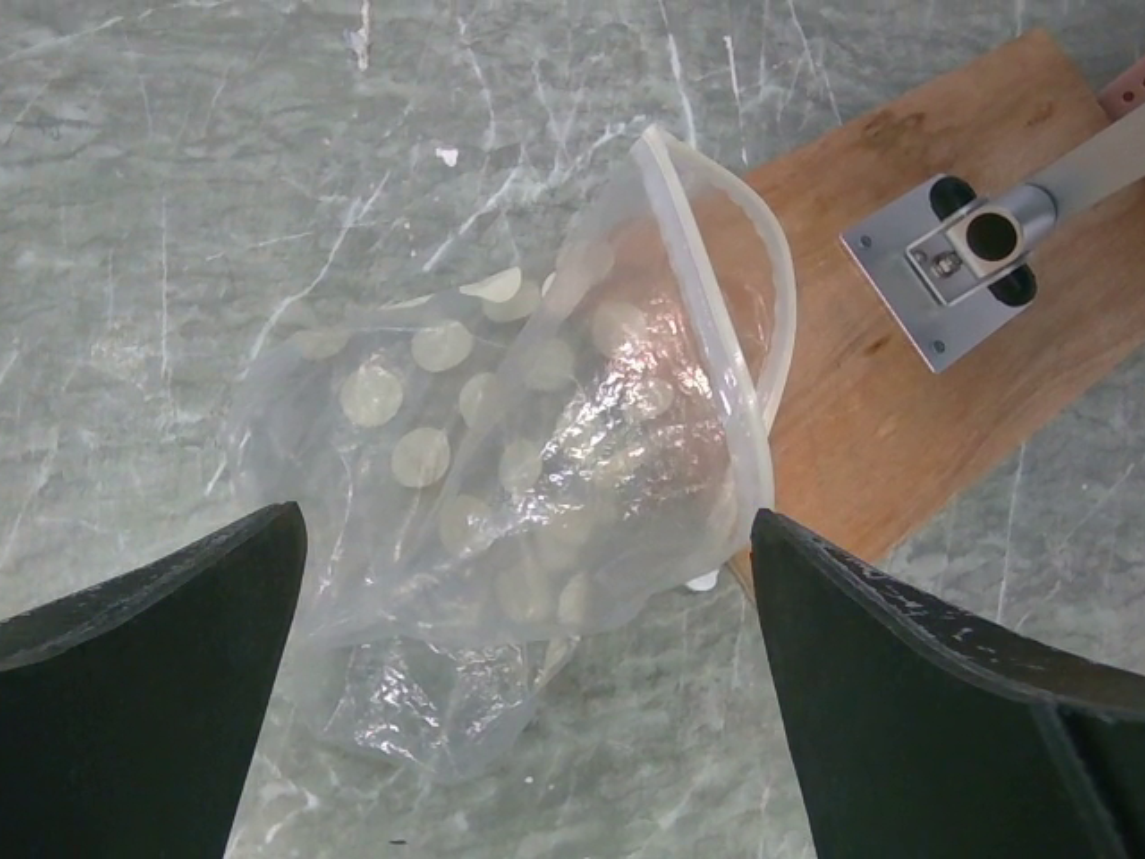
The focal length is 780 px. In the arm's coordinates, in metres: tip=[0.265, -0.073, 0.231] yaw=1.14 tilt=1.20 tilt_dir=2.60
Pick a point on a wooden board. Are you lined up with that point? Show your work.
Wooden board: pixel (890, 437)
Where the gripper would land if lowered vertically: (409, 607)
Offset right in the picture: about 0.257 m
Offset up in the picture: about 0.100 m
Picture right, in the arm's axes = (cos(yaw), sin(yaw)) = (cos(1.14), sin(1.14)) = (0.418, 0.909)
Picture up, in the arm's axes = (-sin(yaw), cos(yaw)) = (-0.909, 0.418)
Move = offset right * picture right + offset up * picture up = 0.257 * (0.418, 0.909) + 0.100 * (-0.909, 0.418) = (0.017, 0.275) m
Goal = tip + move = (0.265, -0.073) + (0.017, 0.275) = (0.282, 0.202) m
Length of the move = sqrt(0.017^2 + 0.275^2) = 0.276 m
Lined up (within 0.02 m)? 0.276 >= 0.02, so no
